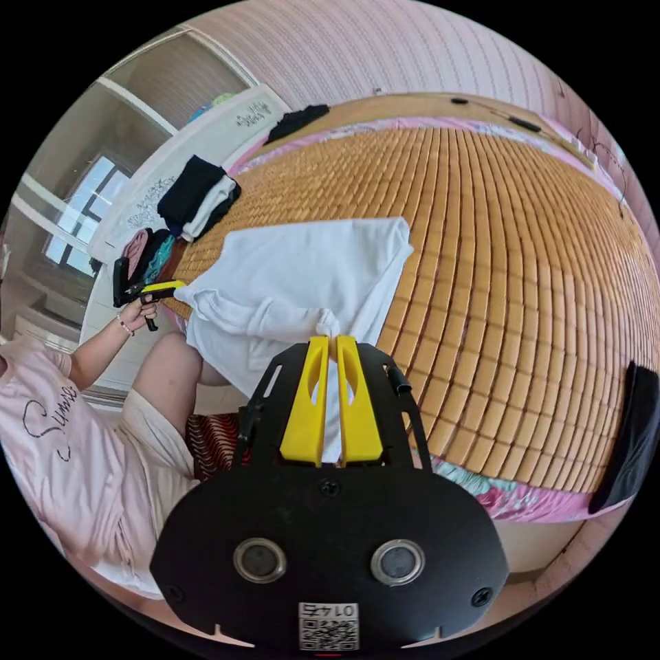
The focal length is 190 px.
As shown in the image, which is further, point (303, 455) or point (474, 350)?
point (474, 350)

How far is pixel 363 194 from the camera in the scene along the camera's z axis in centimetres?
40.1

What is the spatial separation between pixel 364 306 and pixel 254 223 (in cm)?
54.1

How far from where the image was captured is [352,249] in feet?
1.137

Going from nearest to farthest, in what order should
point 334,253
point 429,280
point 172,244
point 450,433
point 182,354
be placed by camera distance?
1. point 450,433
2. point 429,280
3. point 334,253
4. point 182,354
5. point 172,244

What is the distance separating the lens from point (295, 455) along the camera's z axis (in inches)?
2.28

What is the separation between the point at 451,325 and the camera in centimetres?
24.1

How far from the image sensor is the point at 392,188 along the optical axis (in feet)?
1.204

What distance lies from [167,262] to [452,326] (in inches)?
46.59

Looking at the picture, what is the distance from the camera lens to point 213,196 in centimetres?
64.6

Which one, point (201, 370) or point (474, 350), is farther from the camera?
point (201, 370)

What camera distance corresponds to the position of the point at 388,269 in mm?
297

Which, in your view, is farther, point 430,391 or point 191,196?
point 191,196

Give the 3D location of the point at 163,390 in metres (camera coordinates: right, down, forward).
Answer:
(-0.506, 0.162, 0.440)

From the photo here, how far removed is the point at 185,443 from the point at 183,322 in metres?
0.416

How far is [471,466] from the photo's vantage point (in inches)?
6.95

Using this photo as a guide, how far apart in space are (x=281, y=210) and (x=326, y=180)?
0.565 feet

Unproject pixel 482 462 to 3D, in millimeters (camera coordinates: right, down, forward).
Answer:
(200, 165, 172)

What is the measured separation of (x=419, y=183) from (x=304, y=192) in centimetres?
34.6

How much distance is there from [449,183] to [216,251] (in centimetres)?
77.5

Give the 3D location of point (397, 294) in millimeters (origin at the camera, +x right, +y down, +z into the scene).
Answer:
(106, -66, 288)

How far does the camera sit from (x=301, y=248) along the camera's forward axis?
0.402 m

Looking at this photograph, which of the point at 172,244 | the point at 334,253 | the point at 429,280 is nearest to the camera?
the point at 429,280
